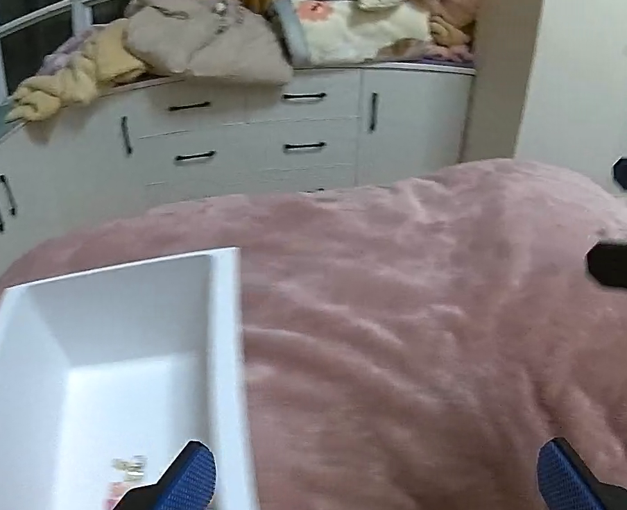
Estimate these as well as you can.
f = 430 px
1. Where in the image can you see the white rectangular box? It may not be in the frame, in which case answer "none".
column 106, row 347
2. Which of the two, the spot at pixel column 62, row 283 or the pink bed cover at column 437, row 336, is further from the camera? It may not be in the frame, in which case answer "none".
pink bed cover at column 437, row 336
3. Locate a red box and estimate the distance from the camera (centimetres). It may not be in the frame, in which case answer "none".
none
